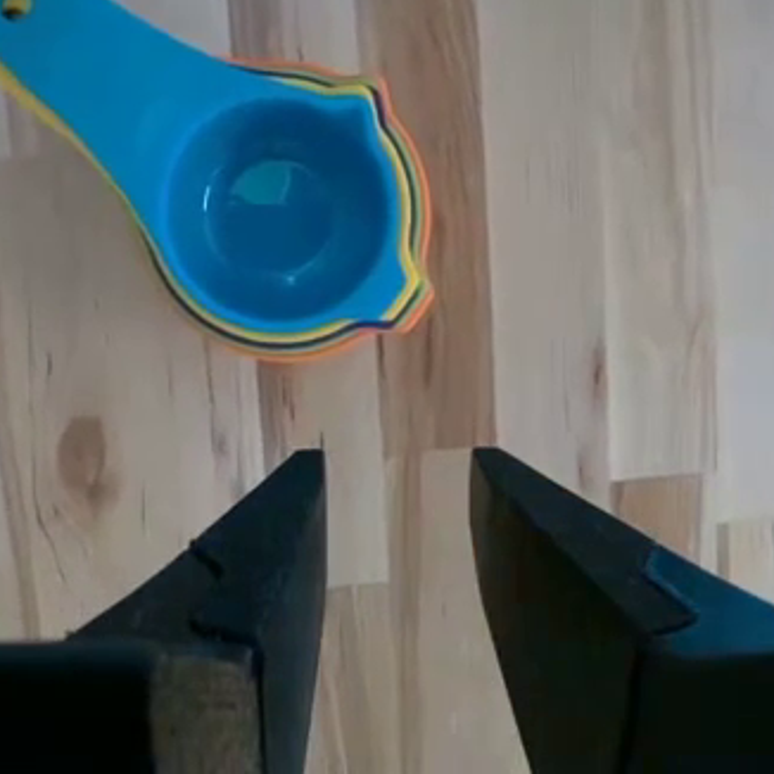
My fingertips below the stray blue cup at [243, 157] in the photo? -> Yes
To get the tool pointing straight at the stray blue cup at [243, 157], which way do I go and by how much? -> Left 37 mm, up 30 mm
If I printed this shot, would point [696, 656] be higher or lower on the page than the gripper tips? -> Lower
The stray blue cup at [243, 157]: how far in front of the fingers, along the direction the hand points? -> 130 mm
